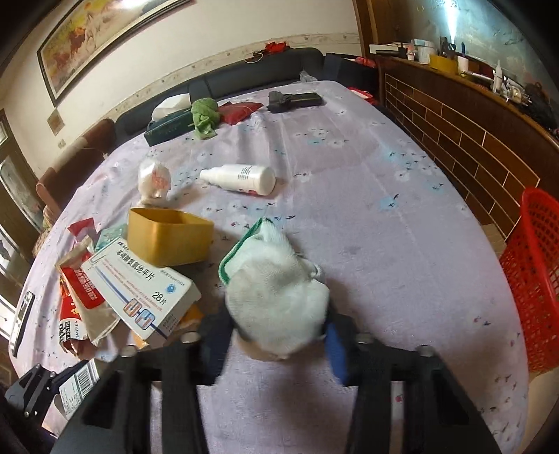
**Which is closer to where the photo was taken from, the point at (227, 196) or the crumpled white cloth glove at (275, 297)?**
That would be the crumpled white cloth glove at (275, 297).

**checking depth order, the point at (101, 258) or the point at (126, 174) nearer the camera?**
The point at (101, 258), I think.

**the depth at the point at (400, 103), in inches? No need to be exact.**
The camera is 28 inches from the point at (400, 103).

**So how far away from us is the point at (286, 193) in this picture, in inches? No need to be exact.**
The camera is 8 inches from the point at (286, 193).

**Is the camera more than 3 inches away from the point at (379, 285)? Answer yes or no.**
Yes.

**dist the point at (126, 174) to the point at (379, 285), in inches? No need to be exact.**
It comes to 21 inches.

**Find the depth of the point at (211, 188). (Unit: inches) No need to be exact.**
The depth is 10 inches.

